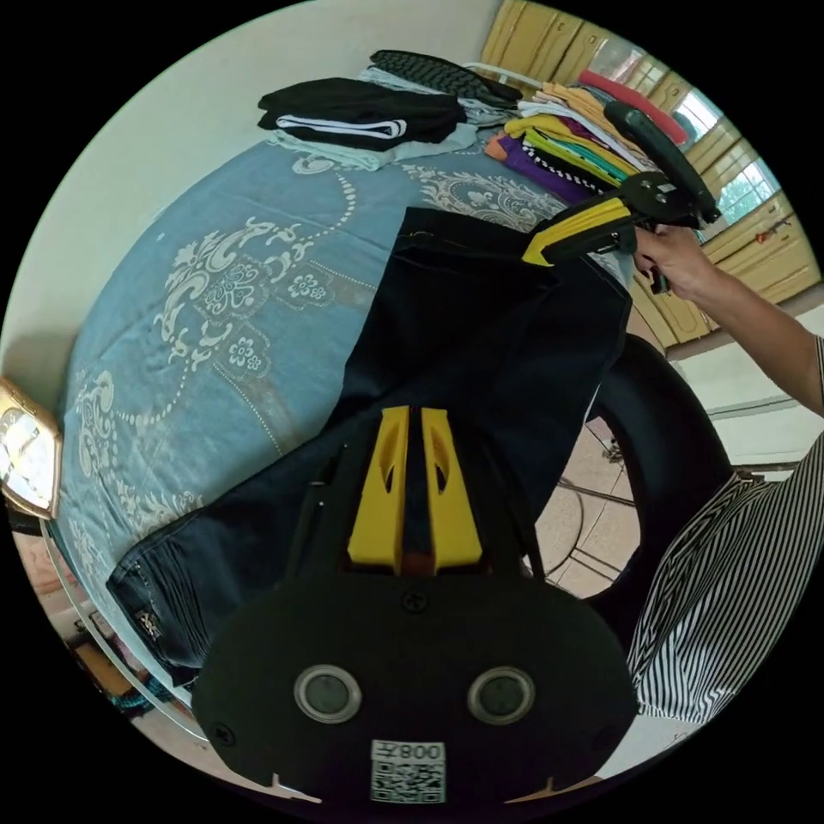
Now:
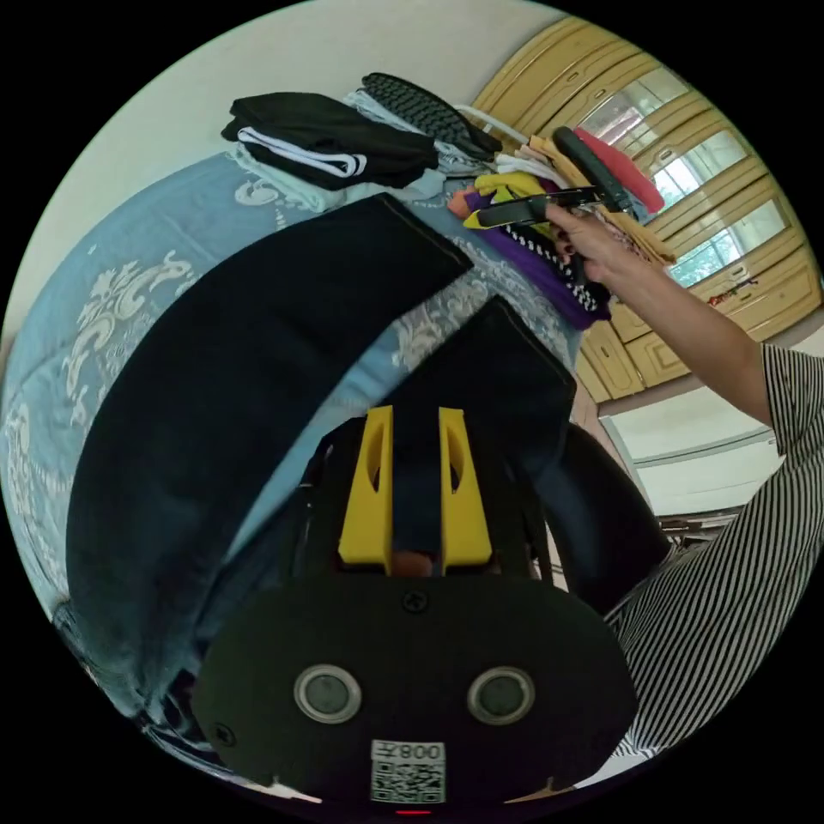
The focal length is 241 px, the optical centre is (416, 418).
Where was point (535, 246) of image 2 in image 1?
[572, 177]
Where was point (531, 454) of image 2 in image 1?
[593, 348]
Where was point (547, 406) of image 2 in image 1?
[603, 311]
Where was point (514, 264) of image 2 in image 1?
[557, 195]
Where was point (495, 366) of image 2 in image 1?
[552, 275]
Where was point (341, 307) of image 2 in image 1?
[413, 236]
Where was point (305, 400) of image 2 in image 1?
[395, 302]
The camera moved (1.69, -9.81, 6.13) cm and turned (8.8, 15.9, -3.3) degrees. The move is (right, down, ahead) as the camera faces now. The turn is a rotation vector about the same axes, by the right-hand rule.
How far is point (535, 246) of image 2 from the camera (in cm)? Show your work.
Same point in image 1: (572, 177)
Lens distortion: too large to triangulate
Estimated depth ≈ 45.4 cm
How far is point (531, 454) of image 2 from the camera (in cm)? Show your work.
Same point in image 1: (593, 348)
Lens distortion: too large to triangulate
Estimated depth ≈ 33.8 cm
